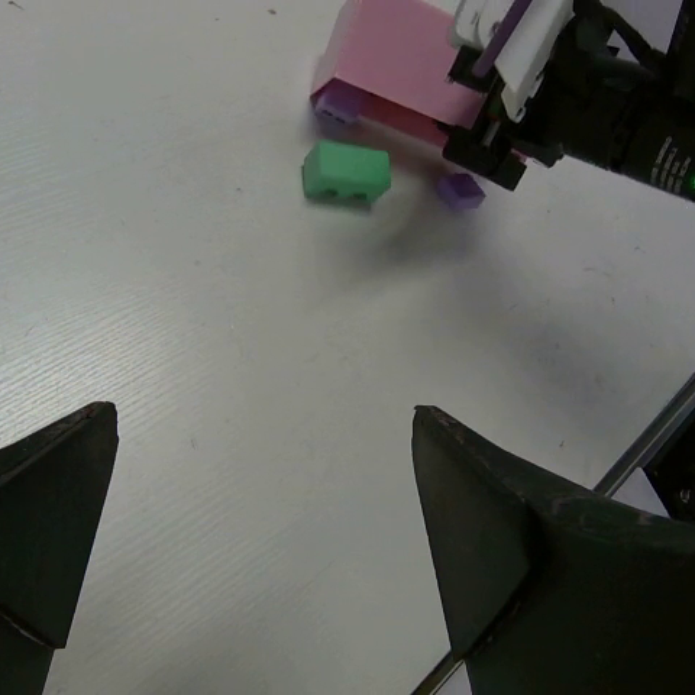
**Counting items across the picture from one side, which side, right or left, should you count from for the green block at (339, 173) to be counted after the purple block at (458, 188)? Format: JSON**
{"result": "right"}

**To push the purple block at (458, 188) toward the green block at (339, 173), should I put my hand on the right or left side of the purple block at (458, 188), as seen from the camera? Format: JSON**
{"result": "right"}

